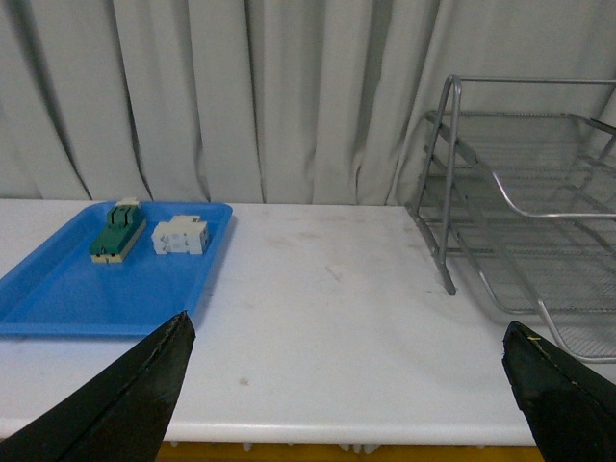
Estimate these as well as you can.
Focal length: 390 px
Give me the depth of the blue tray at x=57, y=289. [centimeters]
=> About 51.9 centimeters from the camera.
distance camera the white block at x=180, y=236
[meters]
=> 0.579 meters.
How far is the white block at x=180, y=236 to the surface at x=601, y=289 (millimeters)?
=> Just about 603 millimeters.
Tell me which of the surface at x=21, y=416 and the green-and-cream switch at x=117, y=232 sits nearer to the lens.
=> I'd say the surface at x=21, y=416.
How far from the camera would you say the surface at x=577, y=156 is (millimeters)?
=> 655 millimeters.
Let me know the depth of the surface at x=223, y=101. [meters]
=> Roughly 0.627 meters from the viewpoint.
